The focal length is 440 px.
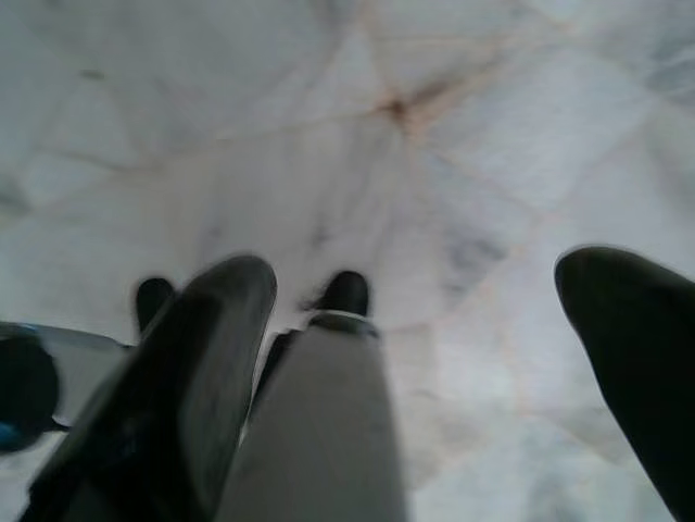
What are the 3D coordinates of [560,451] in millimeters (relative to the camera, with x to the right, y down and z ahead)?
(303, 276, 630)

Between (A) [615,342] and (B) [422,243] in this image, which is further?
(B) [422,243]

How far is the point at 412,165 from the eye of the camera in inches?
24.18

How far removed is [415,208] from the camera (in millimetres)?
616

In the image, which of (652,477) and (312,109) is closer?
(652,477)

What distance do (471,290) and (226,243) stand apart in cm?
35.7

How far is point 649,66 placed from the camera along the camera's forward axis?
0.59 metres

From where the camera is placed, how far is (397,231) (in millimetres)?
619

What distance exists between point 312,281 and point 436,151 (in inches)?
9.88

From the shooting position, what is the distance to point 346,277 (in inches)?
24.71

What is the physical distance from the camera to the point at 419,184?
0.61 m

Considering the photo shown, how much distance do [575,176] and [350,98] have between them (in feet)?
1.08

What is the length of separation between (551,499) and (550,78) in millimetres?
594

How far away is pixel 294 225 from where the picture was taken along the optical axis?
2.064ft

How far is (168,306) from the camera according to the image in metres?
0.07

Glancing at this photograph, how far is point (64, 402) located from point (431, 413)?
45.9 cm

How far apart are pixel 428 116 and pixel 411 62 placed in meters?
0.08

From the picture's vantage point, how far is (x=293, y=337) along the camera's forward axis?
21.1 centimetres

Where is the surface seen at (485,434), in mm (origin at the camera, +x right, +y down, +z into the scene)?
(196, 252, 632)

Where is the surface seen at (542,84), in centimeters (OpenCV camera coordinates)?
(26.4, -23.9, 60.0)

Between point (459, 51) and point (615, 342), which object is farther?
point (459, 51)
